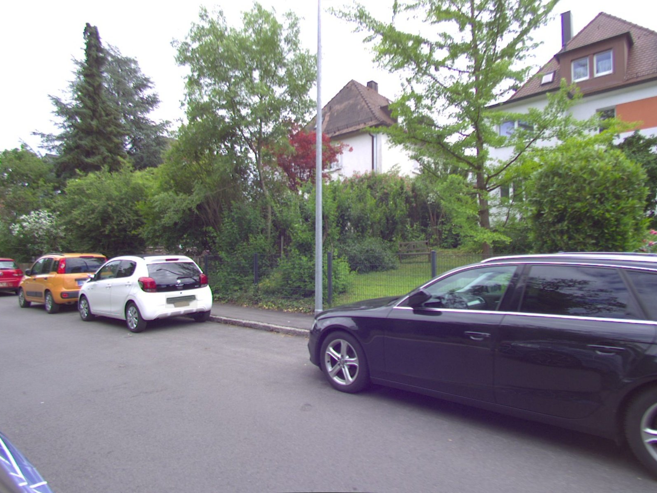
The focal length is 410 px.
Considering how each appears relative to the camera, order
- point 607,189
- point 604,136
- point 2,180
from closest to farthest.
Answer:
point 607,189
point 604,136
point 2,180

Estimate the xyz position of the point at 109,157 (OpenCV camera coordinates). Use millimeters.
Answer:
(-13194, -5233, 24725)

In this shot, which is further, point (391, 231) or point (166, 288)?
point (391, 231)

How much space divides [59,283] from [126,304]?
12.0 feet

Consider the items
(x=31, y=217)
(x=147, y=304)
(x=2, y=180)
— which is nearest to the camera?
(x=147, y=304)

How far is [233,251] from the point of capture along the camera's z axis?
12.1 metres

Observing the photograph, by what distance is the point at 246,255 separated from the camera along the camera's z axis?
11843mm

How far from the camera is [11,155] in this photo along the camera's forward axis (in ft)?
76.2

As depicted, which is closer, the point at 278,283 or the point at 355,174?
the point at 278,283

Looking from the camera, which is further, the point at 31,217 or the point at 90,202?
the point at 31,217

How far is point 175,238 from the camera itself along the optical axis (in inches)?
568

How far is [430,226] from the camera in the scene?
63.4 ft

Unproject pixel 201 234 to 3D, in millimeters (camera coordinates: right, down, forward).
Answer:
(-4635, -432, 15031)

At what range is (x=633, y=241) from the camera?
246 inches

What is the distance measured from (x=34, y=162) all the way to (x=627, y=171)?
30.2 meters

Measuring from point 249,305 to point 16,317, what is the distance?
5602mm

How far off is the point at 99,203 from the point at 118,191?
3.71 ft

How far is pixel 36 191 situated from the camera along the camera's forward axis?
2266 cm

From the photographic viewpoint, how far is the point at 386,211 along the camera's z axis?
712 inches

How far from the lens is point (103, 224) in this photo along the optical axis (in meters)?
17.9

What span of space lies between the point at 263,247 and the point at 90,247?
10.2m

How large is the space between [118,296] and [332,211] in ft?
16.7

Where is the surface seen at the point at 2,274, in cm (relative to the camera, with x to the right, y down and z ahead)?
(-1241, 103, 1563)
